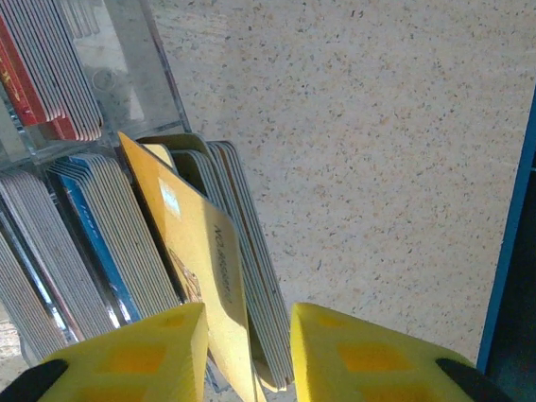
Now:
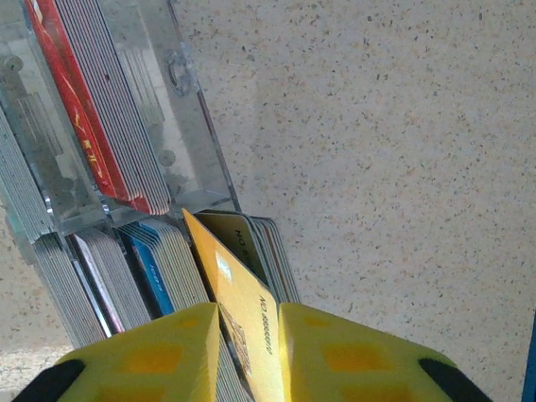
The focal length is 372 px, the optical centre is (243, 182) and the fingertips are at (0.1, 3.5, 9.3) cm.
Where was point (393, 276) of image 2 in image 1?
[363, 232]
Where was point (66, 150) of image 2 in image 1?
out of view
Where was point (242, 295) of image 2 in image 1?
[194, 233]
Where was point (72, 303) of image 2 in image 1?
out of view
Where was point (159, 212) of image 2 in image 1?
[88, 137]
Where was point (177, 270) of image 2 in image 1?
[114, 209]
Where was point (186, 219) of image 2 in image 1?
[124, 145]
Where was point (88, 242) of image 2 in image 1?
[5, 183]
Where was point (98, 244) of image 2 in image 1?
[18, 185]
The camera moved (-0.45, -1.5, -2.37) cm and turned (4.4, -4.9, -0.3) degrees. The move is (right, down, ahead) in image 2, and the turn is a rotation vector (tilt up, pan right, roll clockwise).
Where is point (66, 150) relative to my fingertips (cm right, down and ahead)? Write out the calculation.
Same point in image 1: out of view, so can't triangulate
Estimated depth ~ 20.5 cm
Right of the camera = (x - centre x) * depth / focal length = (66 - 243) * 20.5 / 372 = -9.8 cm
Down from the camera = (y - centre y) * depth / focal length = (150 - 182) * 20.5 / 372 = -1.8 cm
Offset = (right, down, depth) - fingertips = (-9.8, -1.8, 20.5) - (0.1, 3.5, 9.3) = (-9.9, -5.3, 11.2) cm
Between the fingers? no
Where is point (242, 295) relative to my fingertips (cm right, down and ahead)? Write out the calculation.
Same point in image 1: (194, 233)
Lens distortion: small
Without the rotation = (194, 233) rotated by (-4.4, 4.9, 0.3) degrees = (225, 262)
Parallax in y = 262 - 295 = -33 px
Pixels from centre = 262 - 182 = 80 px
Depth = (focal length * move down - pixels from centre * move ahead) / parallax = (372 * (-1.5) - 80 * (-2.37)) / (-33) = (-558 - (-189.6)) / (-33) = -368.4 / (-33) = 11.2 cm
Right of the camera = (x - centre x) * depth / focal length = (242 - 243) * 11.2 / 372 = 0.0 cm
Down from the camera = (y - centre y) * depth / focal length = (295 - 182) * 11.2 / 372 = 3.4 cm
Offset = (right, down, depth) - fingertips = (0.0, 3.4, 11.2) - (0.1, 3.5, 9.3) = (-0.1, -0.1, 1.9) cm
Between the fingers? no
